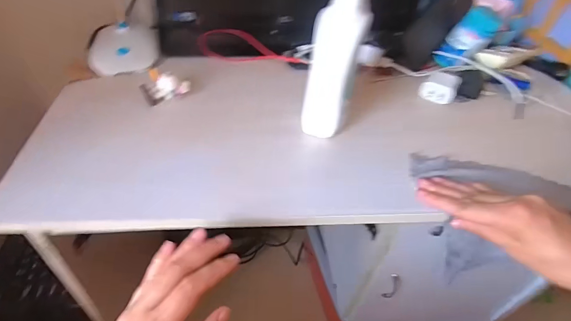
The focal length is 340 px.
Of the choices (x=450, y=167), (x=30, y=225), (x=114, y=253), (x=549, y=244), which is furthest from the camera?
(x=114, y=253)

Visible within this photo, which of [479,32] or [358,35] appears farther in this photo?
[479,32]

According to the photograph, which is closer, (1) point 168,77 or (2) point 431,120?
(1) point 168,77

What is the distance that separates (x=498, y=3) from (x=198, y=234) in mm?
632

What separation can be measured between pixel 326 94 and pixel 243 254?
68.2cm

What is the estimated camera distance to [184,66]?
1.799 feet

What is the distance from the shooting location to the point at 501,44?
0.640m

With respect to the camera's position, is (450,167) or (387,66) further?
(387,66)

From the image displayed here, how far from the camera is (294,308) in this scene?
111.8cm

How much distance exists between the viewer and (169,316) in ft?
0.812

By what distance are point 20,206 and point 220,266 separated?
253 millimetres

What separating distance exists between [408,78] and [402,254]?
27.5 cm

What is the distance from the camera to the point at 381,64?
1.874 feet

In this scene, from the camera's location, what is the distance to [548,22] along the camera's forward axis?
62.5cm

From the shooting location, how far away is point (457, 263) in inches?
18.12

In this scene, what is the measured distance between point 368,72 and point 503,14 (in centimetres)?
25.6

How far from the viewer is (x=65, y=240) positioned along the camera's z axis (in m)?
0.444

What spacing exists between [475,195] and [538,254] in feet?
0.235

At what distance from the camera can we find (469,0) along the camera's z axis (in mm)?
585

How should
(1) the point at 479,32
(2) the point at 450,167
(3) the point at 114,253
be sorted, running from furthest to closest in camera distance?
1. (1) the point at 479,32
2. (3) the point at 114,253
3. (2) the point at 450,167

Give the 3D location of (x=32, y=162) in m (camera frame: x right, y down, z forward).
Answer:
(-0.297, 0.003, 0.366)

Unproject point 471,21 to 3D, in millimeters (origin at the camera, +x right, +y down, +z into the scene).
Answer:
(285, -217, 552)

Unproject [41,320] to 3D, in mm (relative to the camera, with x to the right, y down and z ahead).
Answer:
(-413, 269, 538)
